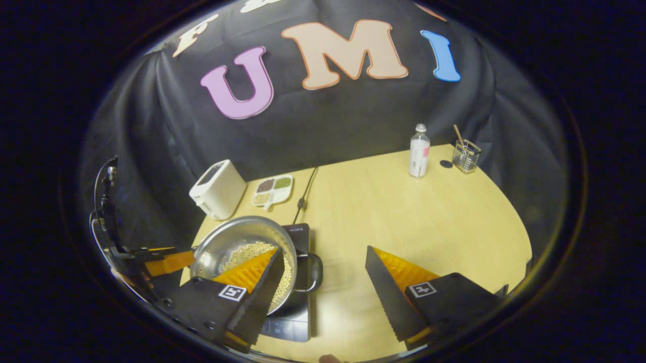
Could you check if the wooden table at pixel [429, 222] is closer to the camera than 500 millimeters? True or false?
True.

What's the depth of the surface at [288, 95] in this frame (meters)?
0.450 meters.

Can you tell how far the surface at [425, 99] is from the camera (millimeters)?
428 millimeters.

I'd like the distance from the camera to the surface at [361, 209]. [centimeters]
44.2 centimeters.

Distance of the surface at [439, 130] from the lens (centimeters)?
51.7 centimeters.

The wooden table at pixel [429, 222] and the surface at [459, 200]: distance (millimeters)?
141 millimeters.

